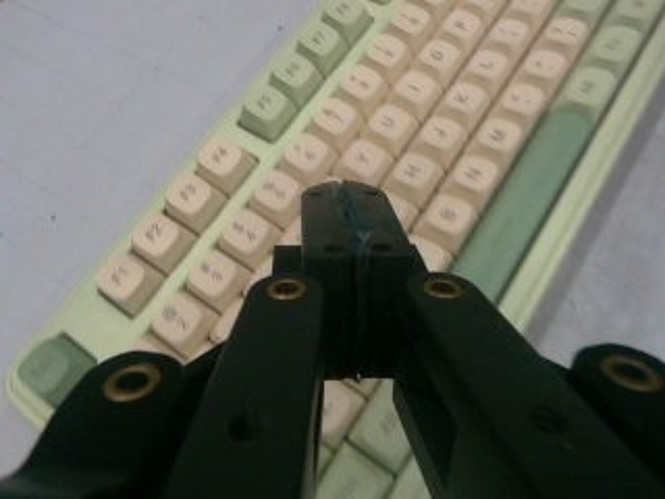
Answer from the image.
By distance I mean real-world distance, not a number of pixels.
Based on this photo, what's the distance between the point at (281, 186) and the point at (275, 215)? Reply in plain English.
Between the point at (281, 186) and the point at (275, 215), the distance is 11 millimeters.
Estimate the distance that separates the point at (34, 254) and the point at (549, 244). Reply in plain English.
The distance of the point at (34, 254) from the point at (549, 244) is about 224 millimeters.
distance from camera to the point at (549, 244)? Reply in plain English.
The estimated depth of the point at (549, 244) from the camera is 157 millimeters.
Work out which of the point at (626, 223) and the point at (188, 321) is closer to the camera. Reply in plain English.
Between the point at (626, 223) and the point at (188, 321), the lens is nearest to the point at (188, 321).
Say whether the point at (281, 186) sits closer to the lens than the point at (34, 254) does.
Yes
Tell me the distance from the viewpoint to the point at (235, 134). Reply in plain English.
The point at (235, 134) has a depth from the camera of 184 millimeters.
How far away does the point at (275, 215) sit from the point where this was shot? Reply in plain English.
The point at (275, 215) is at a depth of 162 millimeters.
So how far is the point at (188, 321) from the point at (235, 134)? Reply in plain English.
Between the point at (188, 321) and the point at (235, 134), the distance is 80 millimeters.
